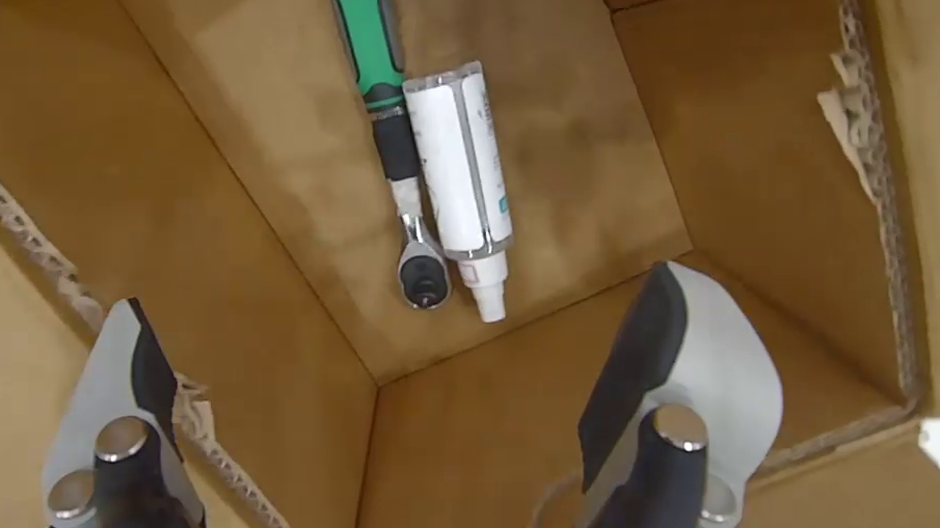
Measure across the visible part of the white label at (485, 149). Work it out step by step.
Physical size ≈ 8.7 cm
Edges: (471, 73), (502, 240)
Size in pixels = sqrt((502 - 471)^2 + (240 - 73)^2) = 170 px
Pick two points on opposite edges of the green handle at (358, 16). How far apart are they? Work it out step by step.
Physical size ≈ 2.7 cm
Edges: (338, 21), (391, 8)
Size in pixels = sqrt((391 - 338)^2 + (21 - 8)^2) = 55 px
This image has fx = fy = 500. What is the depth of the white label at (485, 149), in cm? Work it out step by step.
Distance = focal length * physical size / size in pixels = 500 * 8.7 / 170 = 25.6 cm
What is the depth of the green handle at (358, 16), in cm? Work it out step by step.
Distance = focal length * physical size / size in pixels = 500 * 2.7 / 55 = 24.5 cm
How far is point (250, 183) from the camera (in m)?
0.295
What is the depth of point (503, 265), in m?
0.280
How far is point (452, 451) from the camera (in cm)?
26.1
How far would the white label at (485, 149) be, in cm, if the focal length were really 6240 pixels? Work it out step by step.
Distance = focal length * physical size / size in pixels = 6240 * 8.7 / 170 = 319.3 cm
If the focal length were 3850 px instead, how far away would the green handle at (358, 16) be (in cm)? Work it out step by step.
Distance = focal length * physical size / size in pixels = 3850 * 2.7 / 55 = 189.0 cm
